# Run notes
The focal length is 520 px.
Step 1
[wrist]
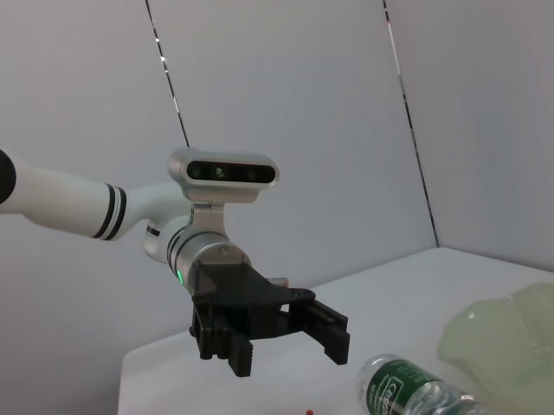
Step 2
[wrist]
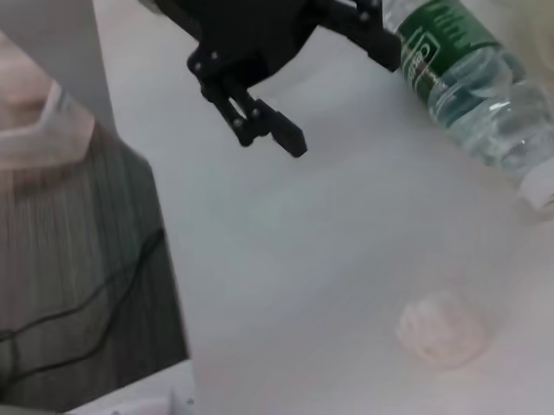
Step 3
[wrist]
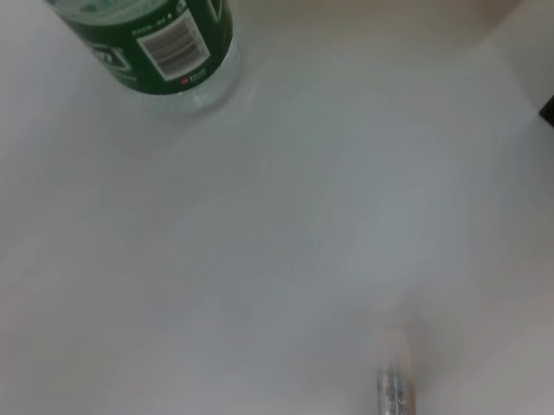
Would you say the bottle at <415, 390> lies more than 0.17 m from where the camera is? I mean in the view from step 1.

Yes

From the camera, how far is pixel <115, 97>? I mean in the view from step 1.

0.850 m.

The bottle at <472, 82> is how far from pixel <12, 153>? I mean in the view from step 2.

Around 1.561 m.

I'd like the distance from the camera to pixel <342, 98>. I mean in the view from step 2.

About 0.410 m from the camera.

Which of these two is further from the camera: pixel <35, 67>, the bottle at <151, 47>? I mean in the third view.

Looks like pixel <35, 67>.

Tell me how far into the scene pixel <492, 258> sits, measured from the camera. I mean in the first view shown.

0.858 m.

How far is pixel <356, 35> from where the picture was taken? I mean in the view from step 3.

About 0.249 m.

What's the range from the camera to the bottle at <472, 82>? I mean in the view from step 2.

The camera is 0.315 m from the bottle at <472, 82>.

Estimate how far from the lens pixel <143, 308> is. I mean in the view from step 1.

Close to 0.888 m.

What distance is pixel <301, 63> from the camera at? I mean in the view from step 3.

Roughly 0.249 m from the viewpoint.

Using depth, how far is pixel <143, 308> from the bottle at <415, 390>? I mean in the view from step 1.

It comes to 0.590 m.

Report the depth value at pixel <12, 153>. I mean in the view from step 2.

1.576 m, roughly.

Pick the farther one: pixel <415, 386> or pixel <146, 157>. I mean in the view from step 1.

Pixel <146, 157> is the farther one.

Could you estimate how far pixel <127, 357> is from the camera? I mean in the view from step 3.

Approximately 0.226 m.

